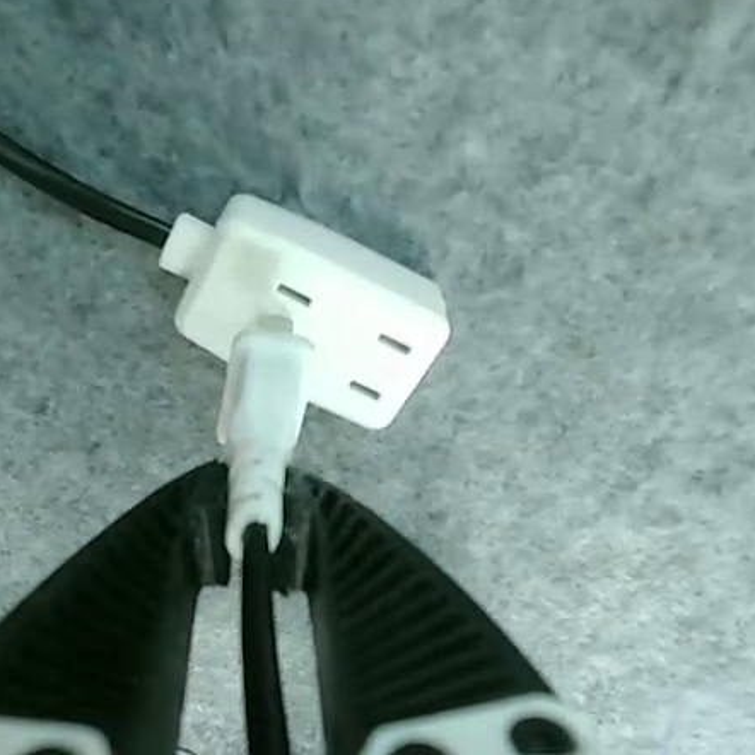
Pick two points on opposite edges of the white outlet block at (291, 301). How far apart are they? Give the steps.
Physical size ≈ 5.3 cm
Endpoints: (168, 241), (427, 368)
Size in the image = √((427 − 168)² + (368 − 241)²) = 288 px
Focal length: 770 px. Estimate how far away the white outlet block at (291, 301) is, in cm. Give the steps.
Depth = focal length × physical size ÷ size in the image = 770 × 5.3 ÷ 288 = 14.2 cm
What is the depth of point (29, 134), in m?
0.14
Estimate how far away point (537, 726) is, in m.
0.08
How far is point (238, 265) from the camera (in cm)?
13.4
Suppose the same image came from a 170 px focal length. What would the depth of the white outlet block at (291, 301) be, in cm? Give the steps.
Depth = focal length × physical size ÷ size in the image = 170 × 5.3 ÷ 288 = 3.1 cm
